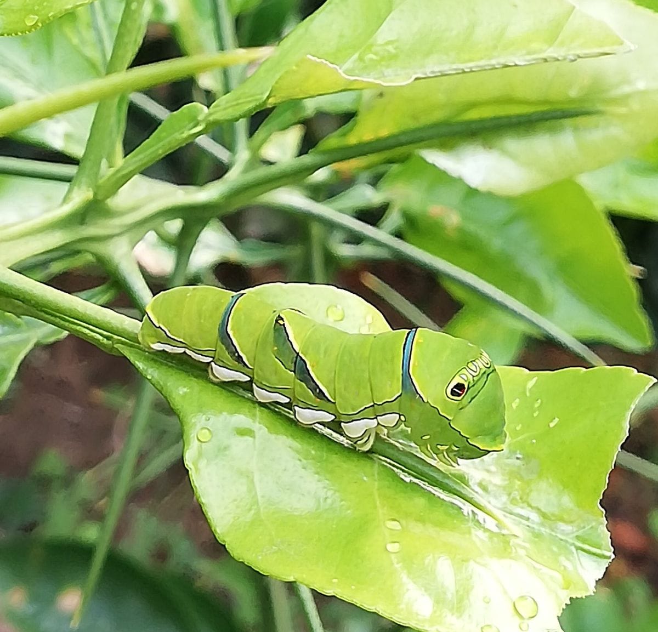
- Which one is closer to the lens, the caterpillar body segment or the surface at x=545, y=232, in this image?
- the caterpillar body segment
- Estimate the distance from the camera to the surface at x=419, y=197. (Unit: metres) Round it.
- ~0.19 metres
- Camera distance of the surface at x=482, y=126, in metres? Round it.
- ~0.14 metres
- From the camera, how far is the surface at x=471, y=11, in metres? Round it.
- ~0.12 metres
- Roughly how far is the caterpillar body segment at x=336, y=365 from the surface at x=471, y=11 in the actual scene, in metres? Round it.
- ~0.04 metres
